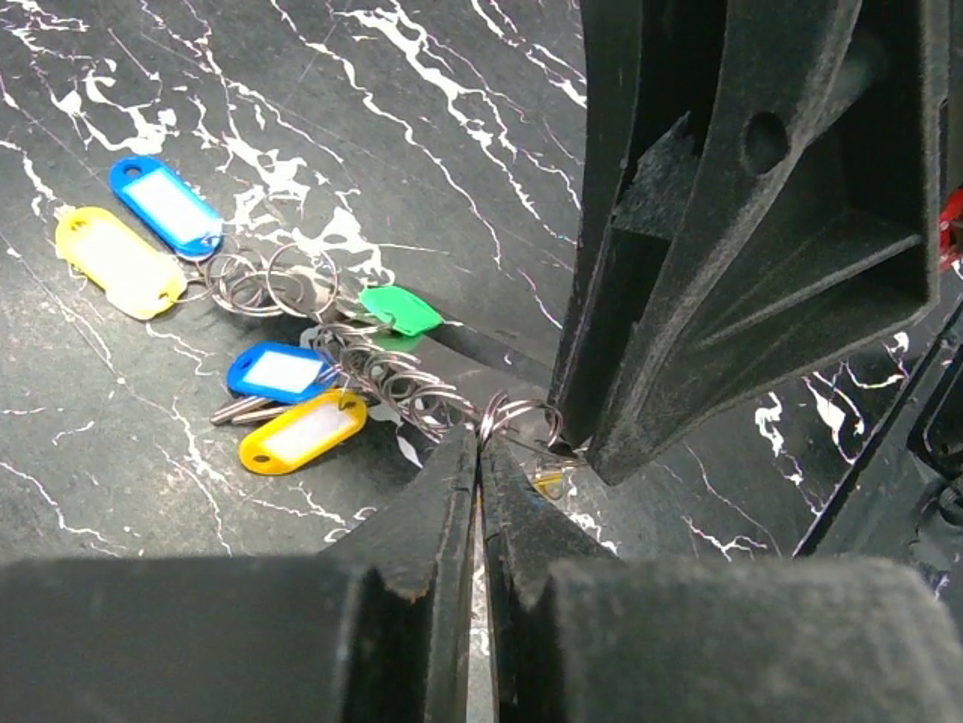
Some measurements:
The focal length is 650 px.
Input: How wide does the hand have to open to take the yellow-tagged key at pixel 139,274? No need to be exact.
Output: Something like 0.02 m.
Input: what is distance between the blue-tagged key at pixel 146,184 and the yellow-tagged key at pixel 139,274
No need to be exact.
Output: 0.04 m or so.
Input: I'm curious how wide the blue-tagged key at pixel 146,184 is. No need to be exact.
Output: I'd say 0.02 m.
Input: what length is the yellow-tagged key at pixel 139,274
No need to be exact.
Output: 0.05 m end to end.
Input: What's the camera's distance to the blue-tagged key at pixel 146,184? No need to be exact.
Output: It's 0.24 m away.
